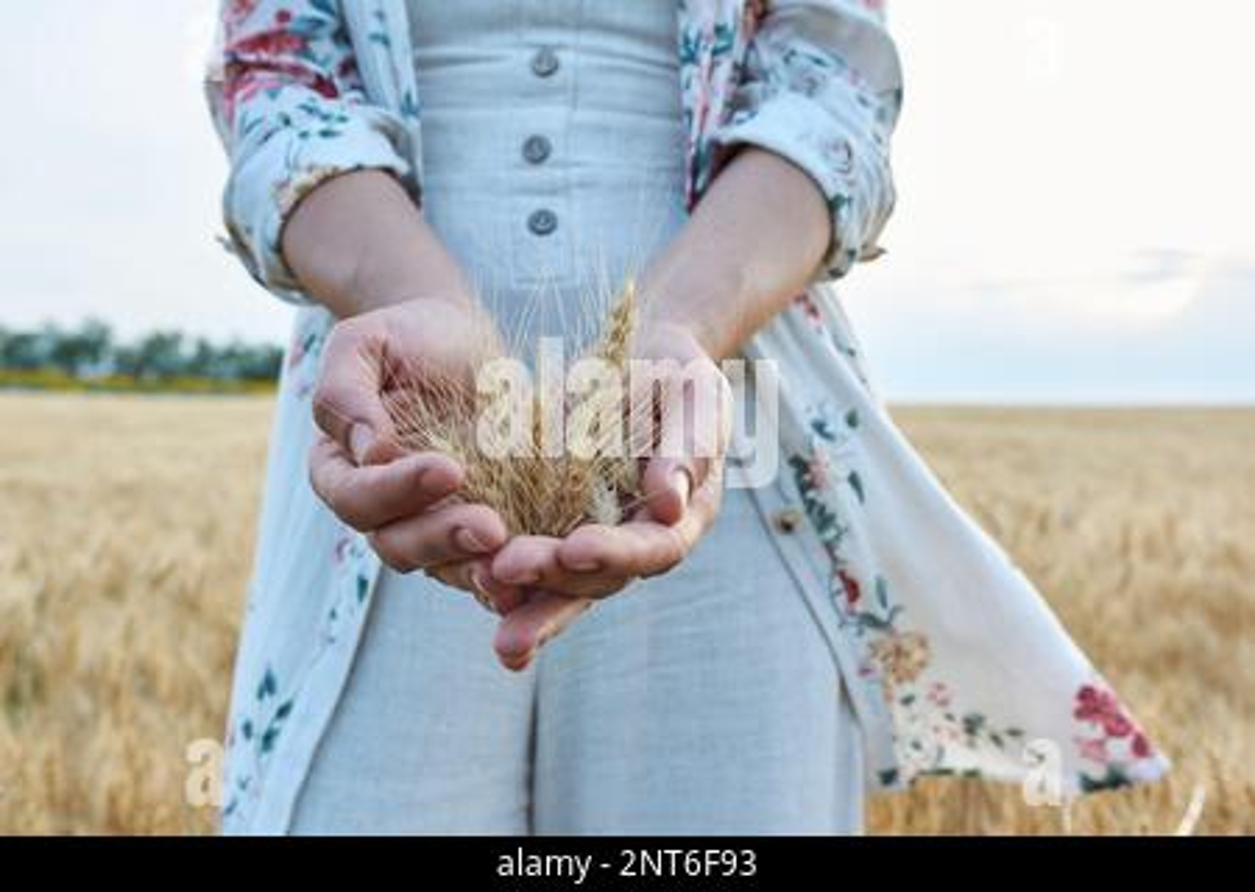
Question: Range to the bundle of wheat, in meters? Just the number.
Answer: 0.927

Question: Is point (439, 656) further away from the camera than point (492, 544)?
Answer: Yes

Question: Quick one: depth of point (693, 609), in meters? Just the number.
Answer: 1.122

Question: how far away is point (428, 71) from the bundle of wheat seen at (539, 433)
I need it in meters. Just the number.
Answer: 0.305

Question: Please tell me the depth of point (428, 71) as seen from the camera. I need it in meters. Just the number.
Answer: 1.155

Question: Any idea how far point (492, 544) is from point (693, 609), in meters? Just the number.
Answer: 0.271

